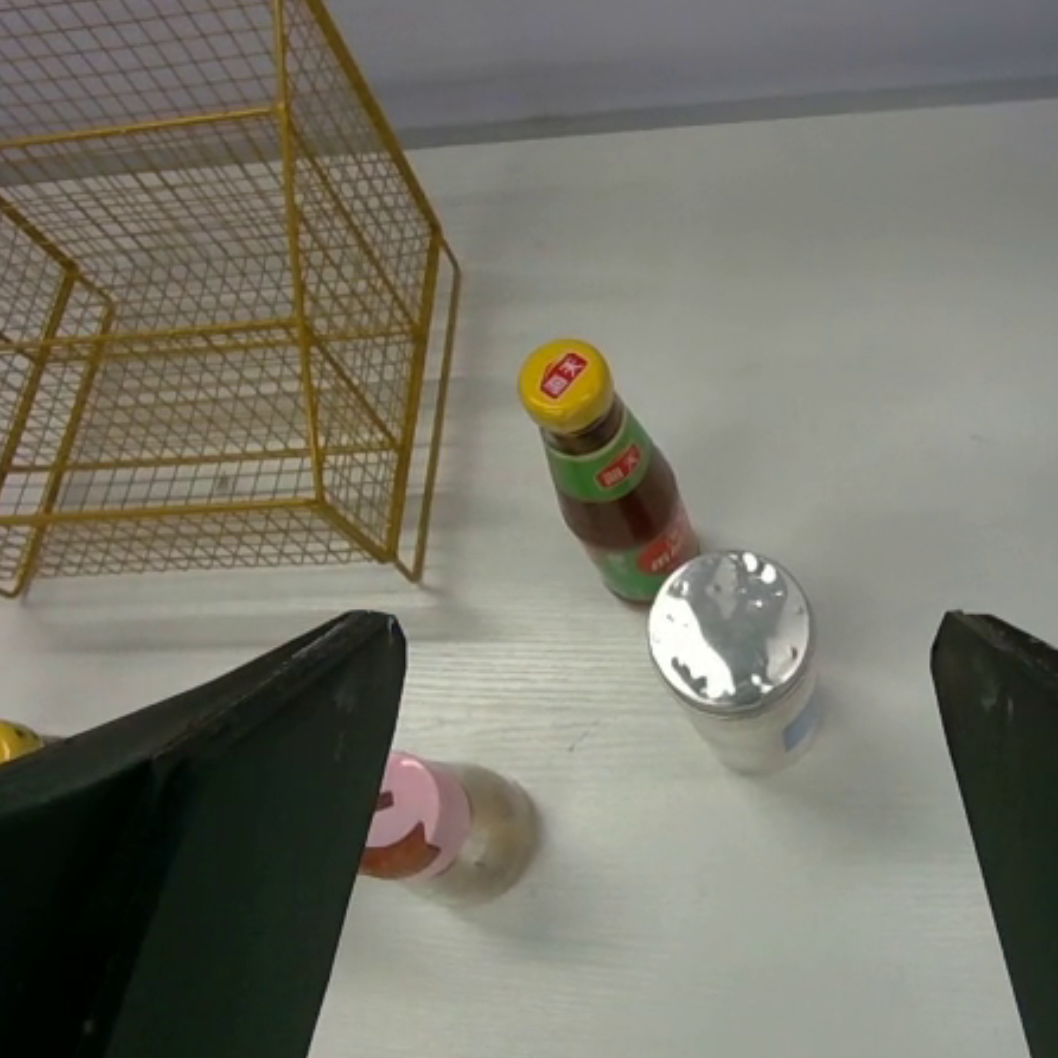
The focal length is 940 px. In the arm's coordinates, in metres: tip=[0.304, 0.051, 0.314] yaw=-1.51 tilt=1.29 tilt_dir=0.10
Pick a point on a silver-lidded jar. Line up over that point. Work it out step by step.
Silver-lidded jar: pixel (731, 622)
Going straight down, the gripper lands at: (770, 830)
Gap right in the picture ~ -0.003 m
Gap up in the picture ~ 0.054 m
Picture right, in the arm's axes = (cos(yaw), sin(yaw)) = (cos(-1.51), sin(-1.51)) = (0.061, -0.998)
Picture up, in the arm's axes = (-sin(yaw), cos(yaw)) = (0.998, 0.061)
Move = gap right * picture right + gap up * picture up = -0.003 * (0.061, -0.998) + 0.054 * (0.998, 0.061) = (0.054, 0.006) m
New position = tip + move = (0.304, 0.051) + (0.054, 0.006) = (0.358, 0.057) m
Length of the move = sqrt(0.054**2 + 0.006**2) = 0.054 m
Lined up before moving (within 0.02 m)? 0.054 >= 0.02, so no
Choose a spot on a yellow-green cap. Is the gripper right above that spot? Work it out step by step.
Yellow-green cap: pixel (563, 375)
Going straight down, the gripper lands at: (770, 830)
Gap right in the picture ~ -0.055 m
Gap up in the picture ~ 0.134 m
Picture right, in the arm's axes = (cos(yaw), sin(yaw)) = (cos(-1.51), sin(-1.51)) = (0.061, -0.998)
Picture up, in the arm's axes = (-sin(yaw), cos(yaw)) = (0.998, 0.061)
Move = gap right * picture right + gap up * picture up = -0.055 * (0.061, -0.998) + 0.134 * (0.998, 0.061) = (0.130, 0.063) m
New position = tip + move = (0.304, 0.051) + (0.130, 0.063) = (0.434, 0.114) m
Length of the move = sqrt(0.130**2 + 0.063**2) = 0.144 m
Lined up (within 0.02 m)? 0.144 >= 0.02, so no
